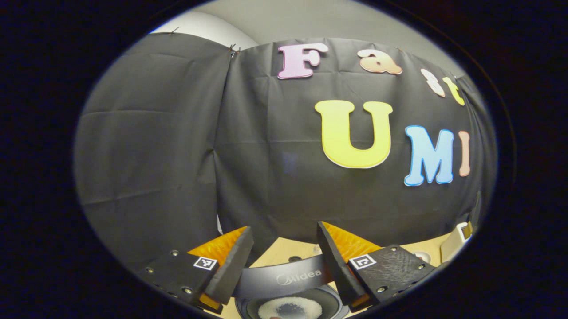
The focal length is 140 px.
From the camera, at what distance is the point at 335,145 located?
567mm

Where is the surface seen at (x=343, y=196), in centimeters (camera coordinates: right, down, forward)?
(25.7, 17.0, 56.6)

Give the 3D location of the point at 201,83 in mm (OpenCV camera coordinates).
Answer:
(-471, -511, 579)

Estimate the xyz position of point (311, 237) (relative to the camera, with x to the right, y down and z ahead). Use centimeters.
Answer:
(13.9, 43.4, 61.7)

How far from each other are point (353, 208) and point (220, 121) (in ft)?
2.75

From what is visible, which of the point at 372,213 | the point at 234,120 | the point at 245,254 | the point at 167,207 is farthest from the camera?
the point at 234,120

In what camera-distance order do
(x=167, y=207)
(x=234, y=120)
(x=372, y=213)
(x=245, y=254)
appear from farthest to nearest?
1. (x=234, y=120)
2. (x=372, y=213)
3. (x=167, y=207)
4. (x=245, y=254)

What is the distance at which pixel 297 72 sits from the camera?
2.033ft

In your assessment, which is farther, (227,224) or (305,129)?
(227,224)

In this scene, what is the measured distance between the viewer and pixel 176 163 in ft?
1.61

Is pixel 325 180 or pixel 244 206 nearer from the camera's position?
pixel 325 180

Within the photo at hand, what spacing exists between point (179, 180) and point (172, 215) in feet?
0.59

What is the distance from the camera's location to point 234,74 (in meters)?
0.69

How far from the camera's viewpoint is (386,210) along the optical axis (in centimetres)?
50.7

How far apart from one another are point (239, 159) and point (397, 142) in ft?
2.46

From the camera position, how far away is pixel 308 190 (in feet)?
1.99

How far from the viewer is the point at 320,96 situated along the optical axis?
1.931ft

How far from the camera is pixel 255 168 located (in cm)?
64.8

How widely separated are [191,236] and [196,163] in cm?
40.8

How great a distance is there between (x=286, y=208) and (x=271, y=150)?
1.027ft

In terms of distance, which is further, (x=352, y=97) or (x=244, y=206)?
(x=244, y=206)

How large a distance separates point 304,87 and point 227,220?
892 millimetres

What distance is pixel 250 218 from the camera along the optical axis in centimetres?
67.0
